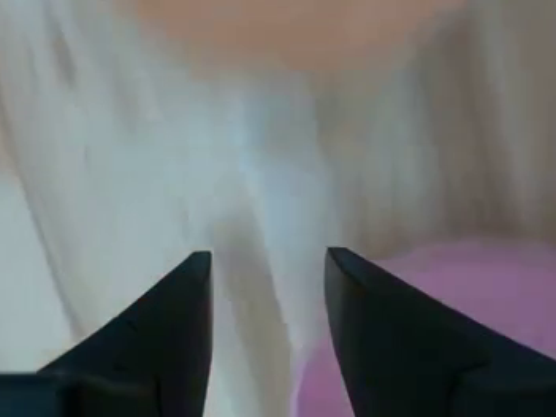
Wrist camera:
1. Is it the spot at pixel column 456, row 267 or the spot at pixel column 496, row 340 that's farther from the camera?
the spot at pixel column 456, row 267
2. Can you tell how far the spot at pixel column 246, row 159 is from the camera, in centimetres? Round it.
27 cm
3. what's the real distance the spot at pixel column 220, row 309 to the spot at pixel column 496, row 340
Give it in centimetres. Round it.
23 cm
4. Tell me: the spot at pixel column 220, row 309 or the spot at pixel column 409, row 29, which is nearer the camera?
the spot at pixel column 409, row 29
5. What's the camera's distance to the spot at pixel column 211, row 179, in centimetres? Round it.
28 cm
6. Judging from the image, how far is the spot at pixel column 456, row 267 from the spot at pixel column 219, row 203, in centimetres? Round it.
13 cm
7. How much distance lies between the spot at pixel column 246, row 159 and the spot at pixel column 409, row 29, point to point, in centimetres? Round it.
10 cm
